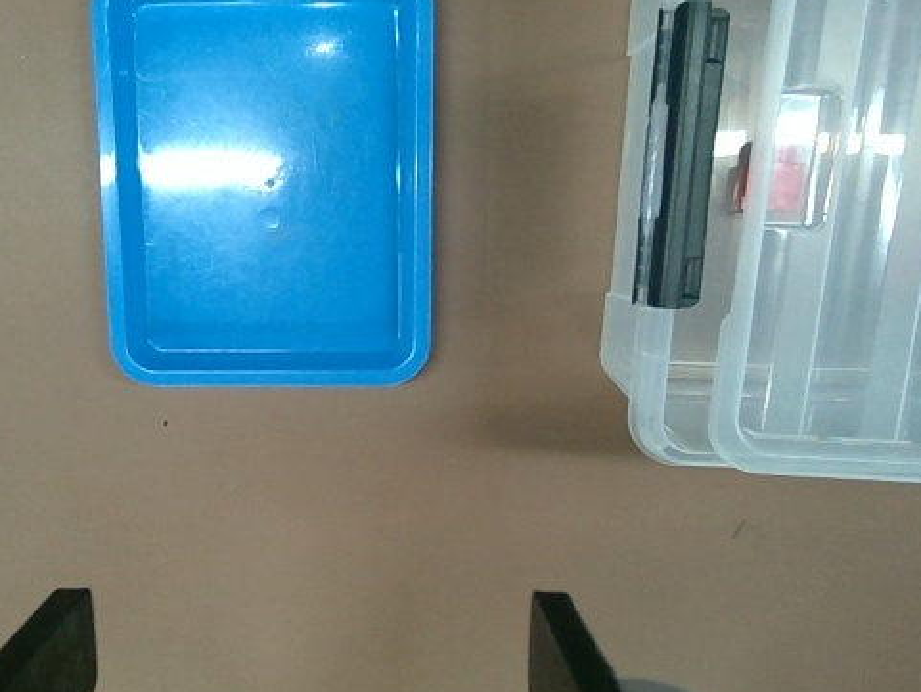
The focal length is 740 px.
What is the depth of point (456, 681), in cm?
70.1
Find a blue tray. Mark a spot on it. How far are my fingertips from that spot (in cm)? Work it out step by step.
Where the fingertips would meet: pixel (311, 636), depth ~ 16.4 cm
Blue tray: pixel (265, 87), depth ~ 60.3 cm
Ahead = object depth - fingertip depth = 60.3 - 16.4 = 43.9 cm
Right of the fingertips ~ -6.5 cm
Down from the fingertips ~ -28.0 cm
Total distance = sqrt(ahead**2 + right**2 + down**2) = sqrt(43.9**2 + (-6.5)**2 + (-28.0)**2) = 52.5 cm
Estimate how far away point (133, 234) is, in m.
0.617
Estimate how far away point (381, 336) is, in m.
0.641
